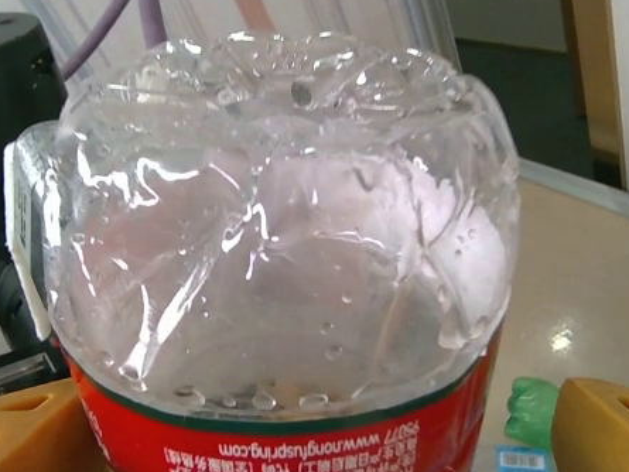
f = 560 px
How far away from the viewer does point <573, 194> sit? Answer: 75.4 centimetres.
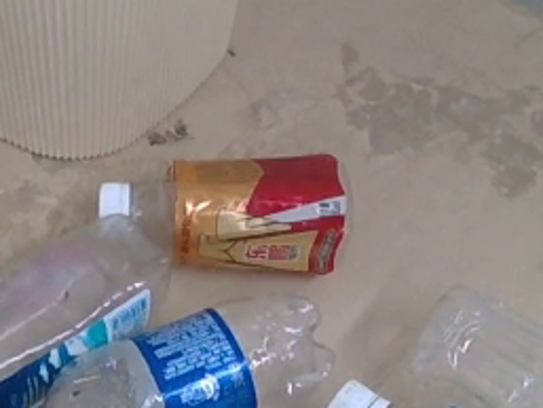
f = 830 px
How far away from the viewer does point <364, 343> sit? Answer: 44.5 centimetres.
